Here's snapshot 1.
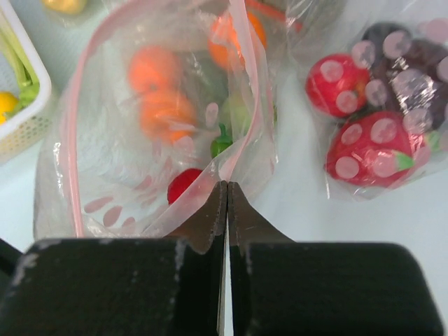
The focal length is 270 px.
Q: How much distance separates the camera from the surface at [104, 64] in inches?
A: 15.4
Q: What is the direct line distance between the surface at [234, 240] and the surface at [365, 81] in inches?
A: 10.8
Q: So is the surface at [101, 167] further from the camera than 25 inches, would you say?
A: nope
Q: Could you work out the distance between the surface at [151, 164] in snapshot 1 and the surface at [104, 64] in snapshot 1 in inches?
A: 6.3
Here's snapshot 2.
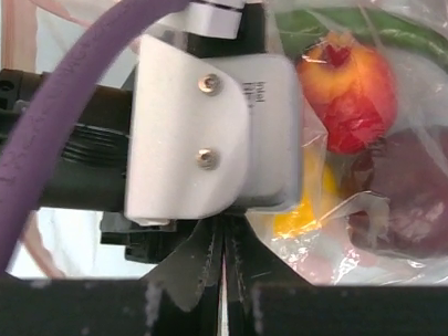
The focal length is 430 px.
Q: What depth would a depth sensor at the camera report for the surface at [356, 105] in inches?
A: 9.9
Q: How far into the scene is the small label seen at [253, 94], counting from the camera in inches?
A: 4.4
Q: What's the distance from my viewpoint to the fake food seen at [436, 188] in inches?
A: 9.6
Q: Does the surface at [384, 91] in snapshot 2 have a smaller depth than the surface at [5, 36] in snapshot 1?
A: yep
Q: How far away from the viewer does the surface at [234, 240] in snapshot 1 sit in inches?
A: 3.1
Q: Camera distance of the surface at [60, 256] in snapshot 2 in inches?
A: 13.5
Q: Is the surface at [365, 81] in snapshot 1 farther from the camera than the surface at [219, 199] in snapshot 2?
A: yep
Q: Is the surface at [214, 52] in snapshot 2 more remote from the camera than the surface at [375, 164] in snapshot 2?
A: nope
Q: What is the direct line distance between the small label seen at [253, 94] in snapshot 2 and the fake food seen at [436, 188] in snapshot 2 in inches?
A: 6.9
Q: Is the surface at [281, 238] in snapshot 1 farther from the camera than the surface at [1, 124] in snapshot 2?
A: nope
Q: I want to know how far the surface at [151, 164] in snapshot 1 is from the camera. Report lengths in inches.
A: 15.7
